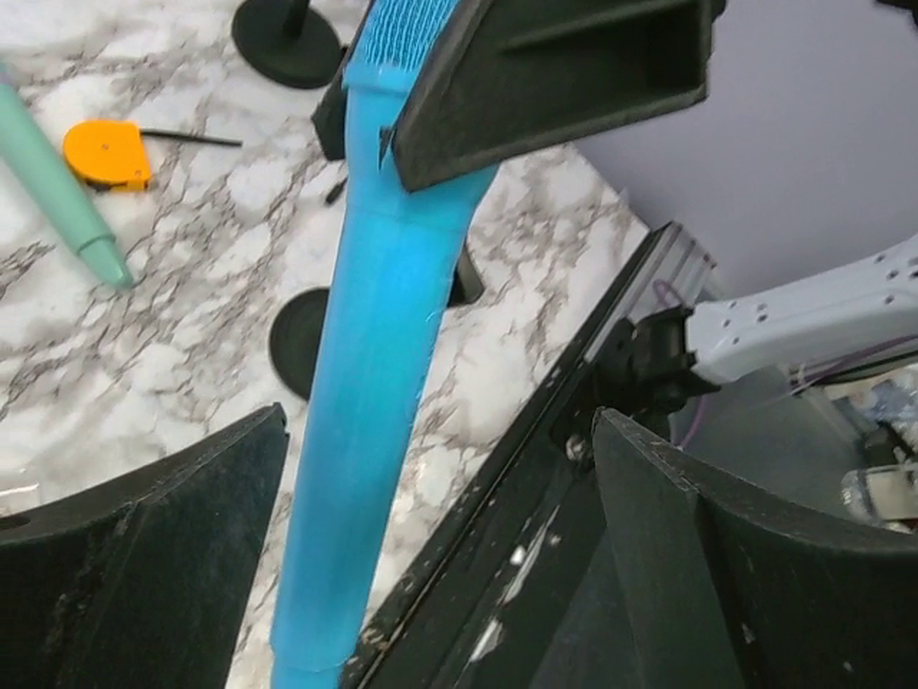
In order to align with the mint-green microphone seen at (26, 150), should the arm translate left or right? From what I can see, left.
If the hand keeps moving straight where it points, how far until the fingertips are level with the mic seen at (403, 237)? 0.037m in the pointing direction.
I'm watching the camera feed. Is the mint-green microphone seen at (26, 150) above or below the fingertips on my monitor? The mint-green microphone seen at (26, 150) appears above the fingertips in the photo.
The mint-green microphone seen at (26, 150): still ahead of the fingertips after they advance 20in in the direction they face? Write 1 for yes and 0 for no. 0
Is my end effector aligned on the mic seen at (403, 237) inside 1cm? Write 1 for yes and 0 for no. 0
